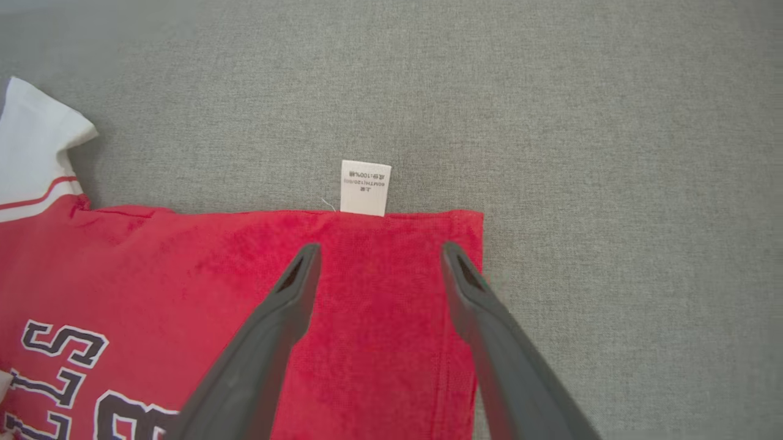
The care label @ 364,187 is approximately 2.5cm in width.
